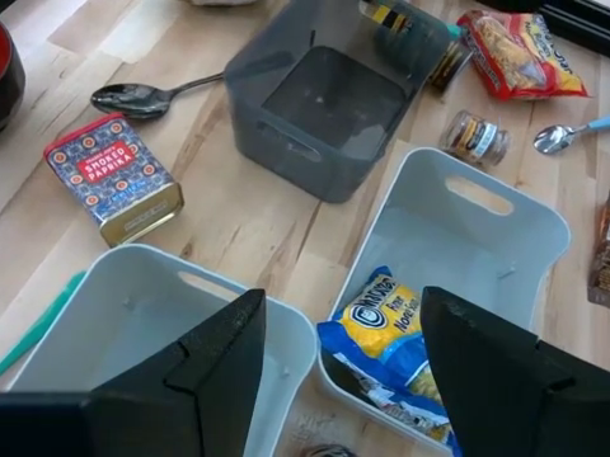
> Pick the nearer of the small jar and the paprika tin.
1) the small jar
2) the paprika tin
2) the paprika tin
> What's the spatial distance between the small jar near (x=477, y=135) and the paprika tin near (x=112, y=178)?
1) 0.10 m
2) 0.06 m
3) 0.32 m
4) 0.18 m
3) 0.32 m
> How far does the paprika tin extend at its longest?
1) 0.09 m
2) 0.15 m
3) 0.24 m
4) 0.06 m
1) 0.09 m
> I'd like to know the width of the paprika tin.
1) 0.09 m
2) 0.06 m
2) 0.06 m
